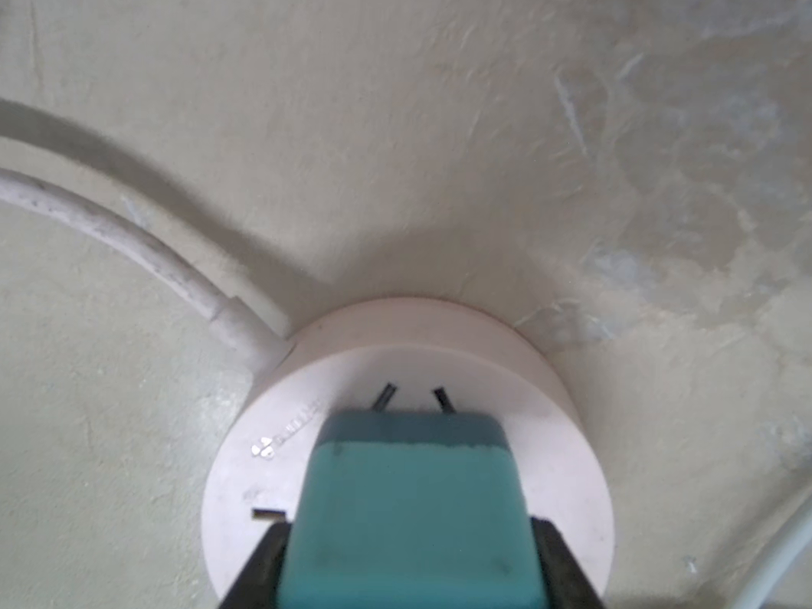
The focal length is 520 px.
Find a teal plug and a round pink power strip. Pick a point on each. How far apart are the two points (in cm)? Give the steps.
Teal plug: at (414, 608), depth ≈ 7.2 cm
Round pink power strip: at (419, 343), depth ≈ 11.2 cm
Difference across the image ≈ 2.9 cm
Depth difference = 11.2 - 7.2 = 4.0 cm
Total distance = √(difference across the image² + depth difference²) = √(2.9² + 4.0²) = 4.9 cm
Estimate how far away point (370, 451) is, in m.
0.099
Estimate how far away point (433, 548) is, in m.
0.079
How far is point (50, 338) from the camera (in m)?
0.149
